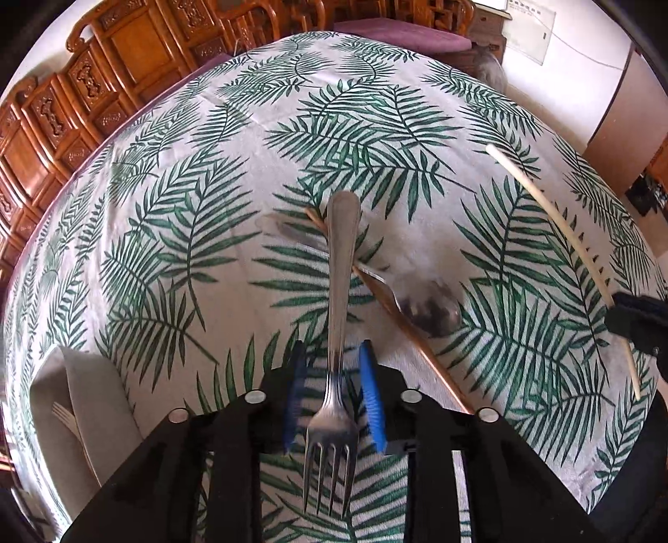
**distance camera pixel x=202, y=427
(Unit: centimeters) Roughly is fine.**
Around 6 centimeters.

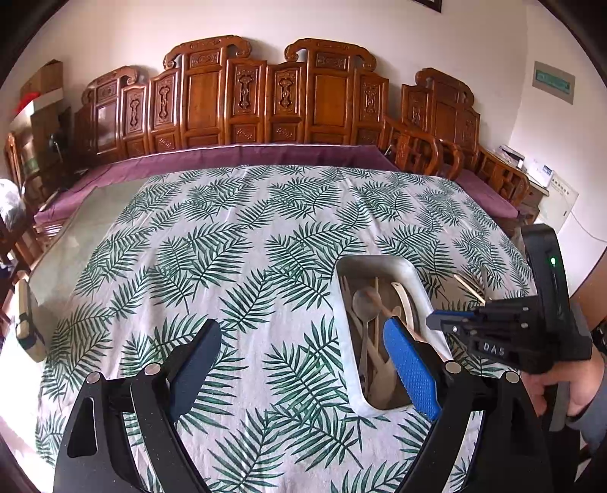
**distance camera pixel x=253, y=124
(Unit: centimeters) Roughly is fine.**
Around 111 centimeters.

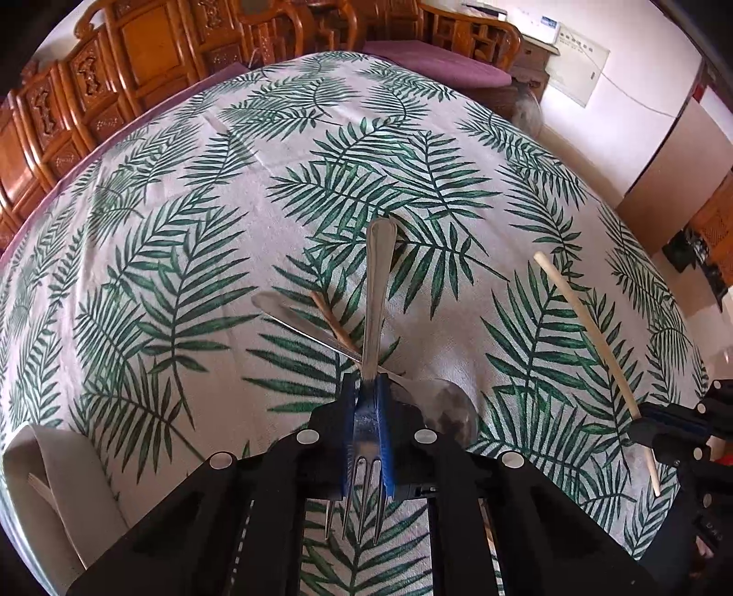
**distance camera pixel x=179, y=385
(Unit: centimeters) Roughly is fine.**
Around 13 centimeters.

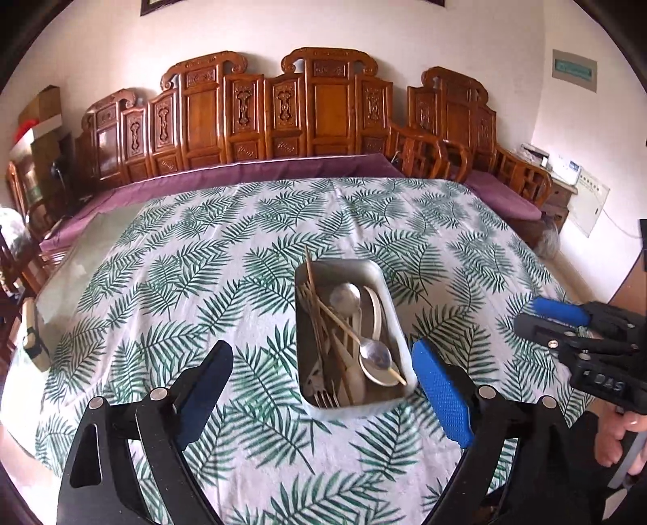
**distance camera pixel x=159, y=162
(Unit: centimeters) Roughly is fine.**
Around 111 centimeters.

